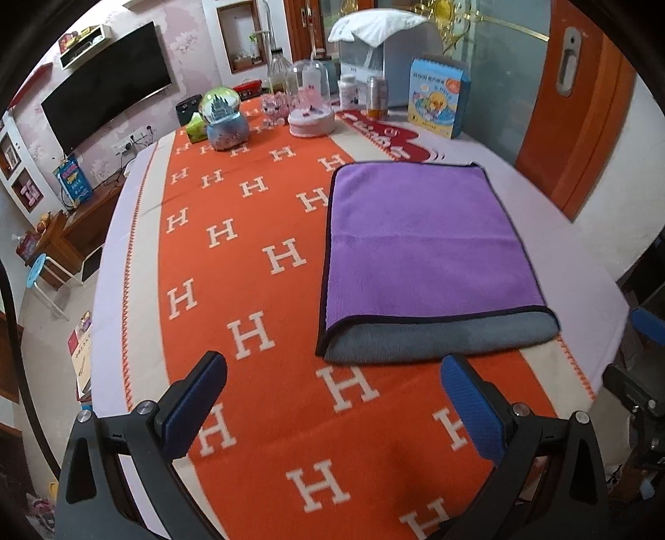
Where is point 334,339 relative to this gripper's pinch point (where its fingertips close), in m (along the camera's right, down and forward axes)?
(0.004, 0.021, 0.110)

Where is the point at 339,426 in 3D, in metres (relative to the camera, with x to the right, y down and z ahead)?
(0.008, 0.136, 0.212)

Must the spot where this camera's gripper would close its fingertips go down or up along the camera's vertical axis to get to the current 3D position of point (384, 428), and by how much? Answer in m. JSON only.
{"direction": "down", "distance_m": 0.103}

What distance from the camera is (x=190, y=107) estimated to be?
132.2 centimetres

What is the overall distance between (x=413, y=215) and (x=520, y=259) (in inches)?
6.75

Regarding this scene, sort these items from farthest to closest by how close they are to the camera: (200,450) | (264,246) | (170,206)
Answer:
1. (170,206)
2. (264,246)
3. (200,450)

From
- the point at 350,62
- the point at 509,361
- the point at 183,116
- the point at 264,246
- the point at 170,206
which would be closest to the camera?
the point at 509,361

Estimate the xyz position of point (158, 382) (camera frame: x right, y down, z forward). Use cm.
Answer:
(-20.8, 12.3, 23.9)

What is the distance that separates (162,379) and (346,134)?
0.557m

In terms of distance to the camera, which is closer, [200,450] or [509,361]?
[200,450]

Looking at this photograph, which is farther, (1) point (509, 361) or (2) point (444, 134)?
(2) point (444, 134)

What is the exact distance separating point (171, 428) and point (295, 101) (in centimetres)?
57.5

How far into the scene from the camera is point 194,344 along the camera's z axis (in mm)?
265

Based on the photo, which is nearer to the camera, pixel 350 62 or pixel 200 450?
pixel 200 450

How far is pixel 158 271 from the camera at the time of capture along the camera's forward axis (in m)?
0.330

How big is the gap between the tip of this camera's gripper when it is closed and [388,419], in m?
0.137

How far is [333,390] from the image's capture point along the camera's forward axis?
9.12 inches

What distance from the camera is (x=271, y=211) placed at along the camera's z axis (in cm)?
37.1

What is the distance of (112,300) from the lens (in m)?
0.309

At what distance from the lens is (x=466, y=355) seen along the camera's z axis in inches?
9.24

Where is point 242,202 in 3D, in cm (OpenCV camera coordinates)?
(-14.6, -12.9, 39.0)

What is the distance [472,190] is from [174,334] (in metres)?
0.498

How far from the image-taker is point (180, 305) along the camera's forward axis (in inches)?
11.61

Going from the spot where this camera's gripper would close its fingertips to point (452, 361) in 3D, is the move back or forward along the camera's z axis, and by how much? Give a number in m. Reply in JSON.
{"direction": "back", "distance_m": 0.031}

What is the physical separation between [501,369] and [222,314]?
1.071ft

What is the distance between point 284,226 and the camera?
0.351 m

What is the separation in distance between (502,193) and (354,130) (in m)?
0.343
